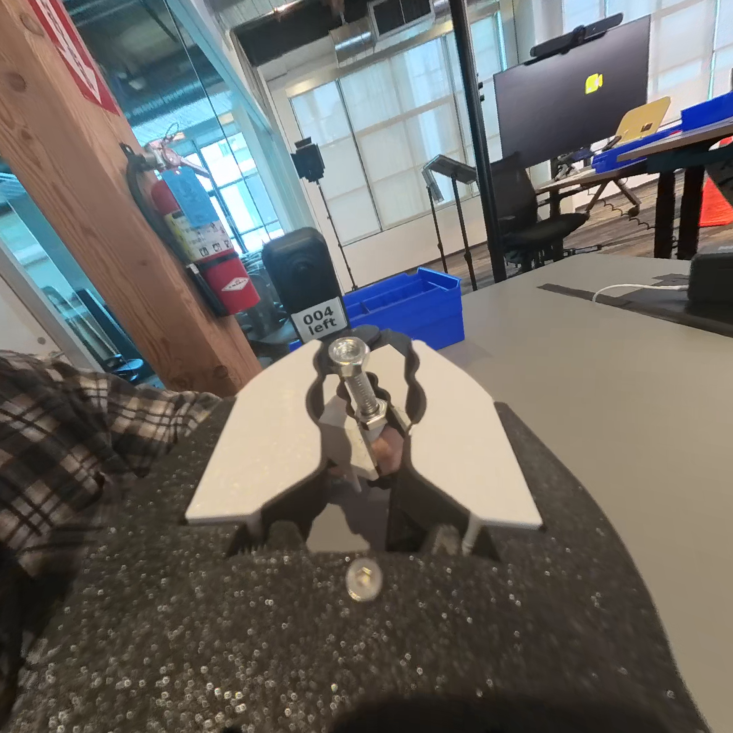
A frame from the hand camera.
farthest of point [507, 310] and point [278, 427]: Point [507, 310].
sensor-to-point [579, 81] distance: 330 centimeters.
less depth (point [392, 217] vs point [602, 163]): Point [602, 163].
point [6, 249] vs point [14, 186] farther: Point [14, 186].
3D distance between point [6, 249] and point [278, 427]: 264 centimeters.
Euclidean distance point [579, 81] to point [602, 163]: 240 centimeters.
